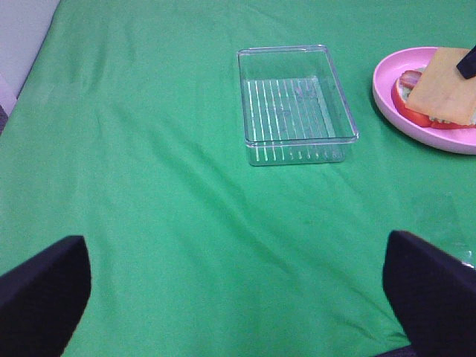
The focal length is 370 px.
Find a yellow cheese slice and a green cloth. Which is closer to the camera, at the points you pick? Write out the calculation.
Yellow cheese slice: at (443, 96), depth: about 46.9 cm
Green cloth: at (224, 256), depth: about 38.4 cm
Depths: 38.4 < 46.9
Answer: green cloth
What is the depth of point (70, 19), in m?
0.689
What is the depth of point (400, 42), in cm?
63.4
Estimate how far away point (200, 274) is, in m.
0.372
